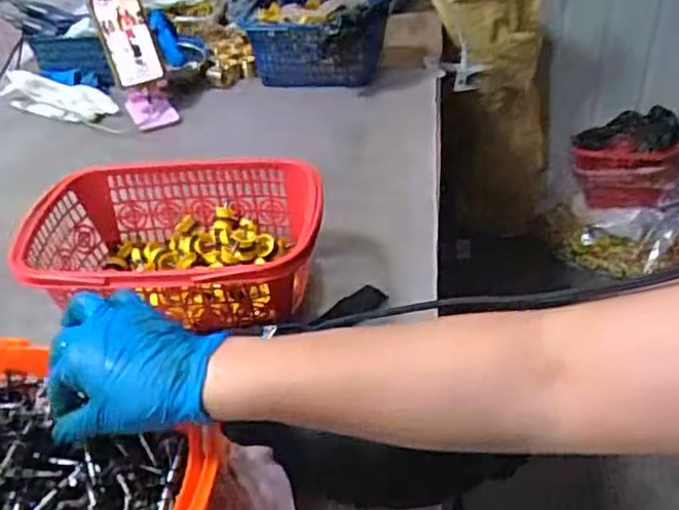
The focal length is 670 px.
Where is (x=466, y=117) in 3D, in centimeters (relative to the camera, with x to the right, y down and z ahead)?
(27.7, -29.9, 146.4)

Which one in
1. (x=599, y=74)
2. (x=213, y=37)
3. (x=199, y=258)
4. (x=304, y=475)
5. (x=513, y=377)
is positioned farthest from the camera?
(x=599, y=74)

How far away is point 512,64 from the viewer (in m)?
1.390

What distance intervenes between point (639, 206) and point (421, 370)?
1.277 meters

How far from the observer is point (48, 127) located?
1.042 metres

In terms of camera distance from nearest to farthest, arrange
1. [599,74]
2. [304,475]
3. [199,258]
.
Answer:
1. [304,475]
2. [199,258]
3. [599,74]

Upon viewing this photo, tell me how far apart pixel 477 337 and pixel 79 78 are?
97.1cm

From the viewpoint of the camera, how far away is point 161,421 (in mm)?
403

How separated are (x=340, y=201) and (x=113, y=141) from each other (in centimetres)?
41.2

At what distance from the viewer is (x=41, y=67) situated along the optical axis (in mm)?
1135

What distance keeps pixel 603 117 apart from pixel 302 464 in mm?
1342

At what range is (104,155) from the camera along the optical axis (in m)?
1.016

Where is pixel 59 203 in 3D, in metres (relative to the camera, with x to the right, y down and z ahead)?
(-0.289, -0.053, 0.697)

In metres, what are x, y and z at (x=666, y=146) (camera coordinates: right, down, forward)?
(0.708, -0.236, 1.457)

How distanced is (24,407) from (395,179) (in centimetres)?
55.0

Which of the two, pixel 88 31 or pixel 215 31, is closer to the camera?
pixel 88 31

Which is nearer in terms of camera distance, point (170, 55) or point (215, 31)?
point (170, 55)

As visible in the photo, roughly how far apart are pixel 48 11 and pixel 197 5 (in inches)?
11.16

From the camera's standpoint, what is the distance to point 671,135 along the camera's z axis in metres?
1.438

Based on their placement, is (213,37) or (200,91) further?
(213,37)

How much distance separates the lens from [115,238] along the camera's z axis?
0.756 meters

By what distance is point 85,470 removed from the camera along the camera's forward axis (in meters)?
0.443

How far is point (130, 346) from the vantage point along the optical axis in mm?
416
